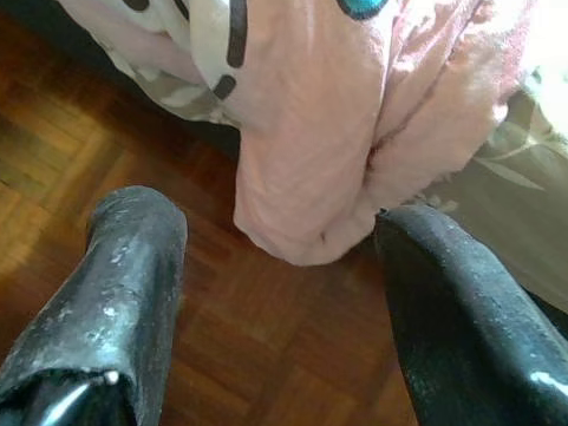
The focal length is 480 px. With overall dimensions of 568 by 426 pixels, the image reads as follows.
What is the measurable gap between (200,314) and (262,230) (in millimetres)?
360

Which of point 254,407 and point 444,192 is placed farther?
point 254,407

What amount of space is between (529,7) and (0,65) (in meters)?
0.661

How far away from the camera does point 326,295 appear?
2.346 ft

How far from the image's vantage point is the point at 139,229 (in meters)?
0.073

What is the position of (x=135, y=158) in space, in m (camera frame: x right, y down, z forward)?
(-0.217, -0.079, 0.669)

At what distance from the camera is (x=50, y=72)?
649mm

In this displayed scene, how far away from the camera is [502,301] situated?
6.6 cm

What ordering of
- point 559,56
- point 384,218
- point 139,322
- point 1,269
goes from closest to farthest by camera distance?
point 139,322 < point 384,218 < point 559,56 < point 1,269

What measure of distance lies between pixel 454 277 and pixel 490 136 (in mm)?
270

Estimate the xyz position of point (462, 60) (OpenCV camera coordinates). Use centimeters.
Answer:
(10.8, -9.3, 28.5)

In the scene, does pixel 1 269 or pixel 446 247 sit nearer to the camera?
pixel 446 247

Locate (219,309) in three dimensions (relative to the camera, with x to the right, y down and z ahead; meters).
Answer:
(-0.097, 0.141, 0.690)

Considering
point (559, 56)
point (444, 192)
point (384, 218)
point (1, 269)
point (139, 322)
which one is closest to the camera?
point (139, 322)

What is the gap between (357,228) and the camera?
378 millimetres

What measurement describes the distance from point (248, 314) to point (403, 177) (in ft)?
1.416

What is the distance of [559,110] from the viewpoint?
307 millimetres

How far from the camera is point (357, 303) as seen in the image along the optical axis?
2.369 feet

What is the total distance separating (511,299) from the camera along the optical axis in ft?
0.218

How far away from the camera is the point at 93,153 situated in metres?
0.659

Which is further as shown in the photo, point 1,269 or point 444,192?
point 1,269

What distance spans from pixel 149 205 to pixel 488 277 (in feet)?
0.184

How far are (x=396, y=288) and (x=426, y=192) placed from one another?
0.962 ft
